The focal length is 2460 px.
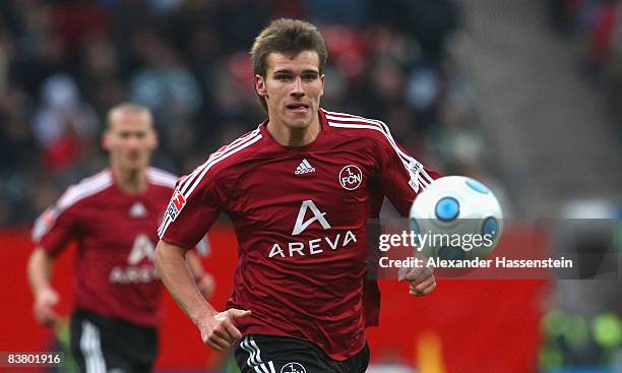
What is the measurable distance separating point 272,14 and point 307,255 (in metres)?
20.8

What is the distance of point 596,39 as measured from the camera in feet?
117

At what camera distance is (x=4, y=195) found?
88.1ft

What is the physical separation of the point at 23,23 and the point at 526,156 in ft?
24.9

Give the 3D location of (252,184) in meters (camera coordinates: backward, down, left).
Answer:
(-11.30, -0.01, 0.27)

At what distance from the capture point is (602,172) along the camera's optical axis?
109 feet

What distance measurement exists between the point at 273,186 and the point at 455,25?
22.5 m

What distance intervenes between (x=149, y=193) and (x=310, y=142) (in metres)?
5.41

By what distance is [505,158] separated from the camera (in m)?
32.1

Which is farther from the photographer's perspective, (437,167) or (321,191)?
(437,167)

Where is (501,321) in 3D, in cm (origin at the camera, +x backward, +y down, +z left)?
(-2277, 125, -176)

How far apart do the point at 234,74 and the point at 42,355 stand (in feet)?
42.7

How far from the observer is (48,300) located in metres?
15.6

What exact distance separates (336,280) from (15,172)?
16428 millimetres

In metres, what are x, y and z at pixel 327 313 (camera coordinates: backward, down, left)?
(-11.26, 0.58, -0.08)

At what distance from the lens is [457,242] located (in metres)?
11.1

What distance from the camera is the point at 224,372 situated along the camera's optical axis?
21937 millimetres

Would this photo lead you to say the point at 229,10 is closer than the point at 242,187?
No

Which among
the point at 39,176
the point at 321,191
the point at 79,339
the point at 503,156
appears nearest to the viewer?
the point at 321,191

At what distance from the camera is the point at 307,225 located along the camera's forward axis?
11.3 meters

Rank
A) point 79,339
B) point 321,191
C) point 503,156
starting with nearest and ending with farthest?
point 321,191 → point 79,339 → point 503,156

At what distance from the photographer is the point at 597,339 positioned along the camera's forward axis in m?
23.7
